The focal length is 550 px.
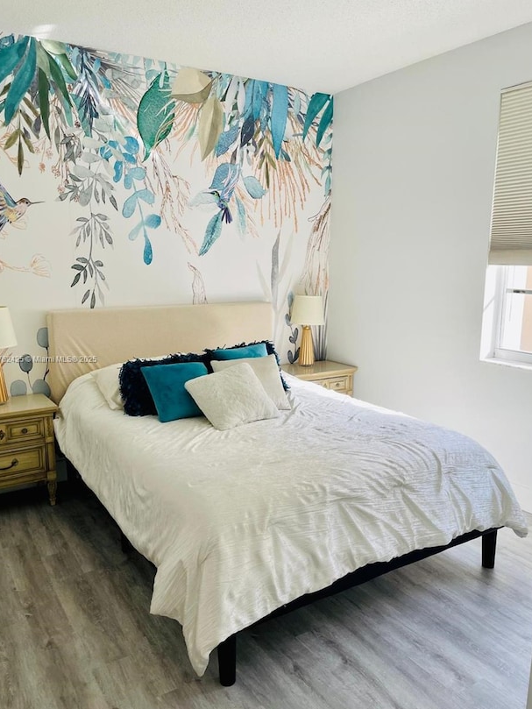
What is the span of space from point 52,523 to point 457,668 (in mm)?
2266

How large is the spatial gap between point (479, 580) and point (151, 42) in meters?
3.53

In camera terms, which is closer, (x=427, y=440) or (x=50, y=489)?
(x=427, y=440)

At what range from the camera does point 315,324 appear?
14.9 feet

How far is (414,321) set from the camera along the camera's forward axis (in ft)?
13.1

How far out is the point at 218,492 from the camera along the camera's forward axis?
82.1 inches

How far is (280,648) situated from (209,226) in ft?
9.50

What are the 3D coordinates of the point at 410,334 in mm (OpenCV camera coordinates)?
(1056, -147, 4051)

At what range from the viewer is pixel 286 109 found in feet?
14.2

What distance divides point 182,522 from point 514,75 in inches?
120

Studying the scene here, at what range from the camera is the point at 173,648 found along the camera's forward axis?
2153mm

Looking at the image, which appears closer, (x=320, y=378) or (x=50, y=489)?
(x=50, y=489)

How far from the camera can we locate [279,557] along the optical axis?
198 centimetres

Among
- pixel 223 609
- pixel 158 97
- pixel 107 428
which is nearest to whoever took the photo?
pixel 223 609

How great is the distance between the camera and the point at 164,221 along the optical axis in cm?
391

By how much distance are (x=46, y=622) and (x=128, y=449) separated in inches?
31.2

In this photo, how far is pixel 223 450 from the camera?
2.56 meters

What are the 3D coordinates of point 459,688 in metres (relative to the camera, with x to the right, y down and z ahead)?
(0.69, 1.20, 1.98)

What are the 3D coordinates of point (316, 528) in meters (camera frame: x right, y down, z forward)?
(0.19, 0.65, 2.08)

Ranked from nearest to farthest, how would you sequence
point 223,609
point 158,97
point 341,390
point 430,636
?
1. point 223,609
2. point 430,636
3. point 158,97
4. point 341,390

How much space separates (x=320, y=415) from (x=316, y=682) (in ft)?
4.60

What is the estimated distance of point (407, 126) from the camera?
12.9ft
